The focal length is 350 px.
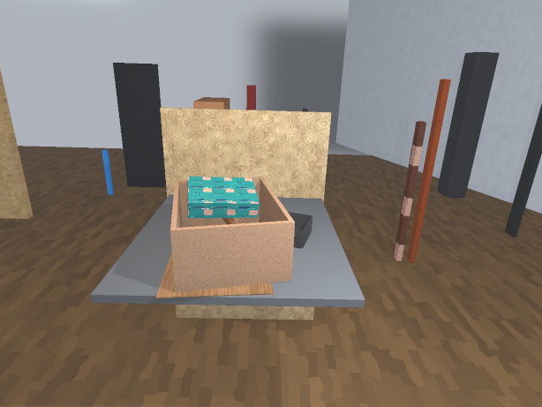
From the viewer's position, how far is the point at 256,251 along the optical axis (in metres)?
0.873

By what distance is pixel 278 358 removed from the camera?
154.1 centimetres

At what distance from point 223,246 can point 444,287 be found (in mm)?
1754

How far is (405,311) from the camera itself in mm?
1878

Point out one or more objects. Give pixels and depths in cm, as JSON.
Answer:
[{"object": "box", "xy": [222, 198], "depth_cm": 104.6}]

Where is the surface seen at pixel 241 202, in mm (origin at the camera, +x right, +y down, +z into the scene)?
(-90, -2, 1043)

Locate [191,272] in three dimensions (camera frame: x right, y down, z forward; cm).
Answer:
(-19.4, 16.9, 85.4)

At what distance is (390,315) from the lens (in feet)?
6.036

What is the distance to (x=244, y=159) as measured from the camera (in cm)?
148.6

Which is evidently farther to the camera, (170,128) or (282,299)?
(170,128)

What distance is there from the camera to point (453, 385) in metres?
1.437

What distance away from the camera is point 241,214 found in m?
1.064

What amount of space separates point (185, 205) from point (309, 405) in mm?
891

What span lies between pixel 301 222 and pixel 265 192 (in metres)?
0.186

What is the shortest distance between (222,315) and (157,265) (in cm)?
88.3

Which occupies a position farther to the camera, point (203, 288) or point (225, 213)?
point (225, 213)

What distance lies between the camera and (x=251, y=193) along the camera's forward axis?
1089mm
